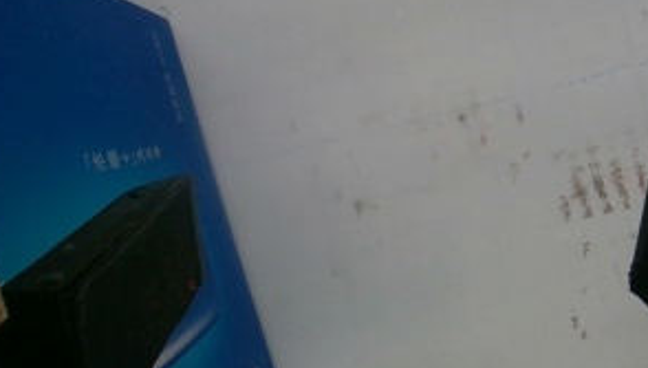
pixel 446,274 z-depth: 27 centimetres
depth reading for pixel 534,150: 26 centimetres
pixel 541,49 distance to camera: 25 centimetres
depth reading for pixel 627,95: 25 centimetres
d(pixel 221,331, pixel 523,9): 23 centimetres
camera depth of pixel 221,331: 24 centimetres
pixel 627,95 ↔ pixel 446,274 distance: 14 centimetres
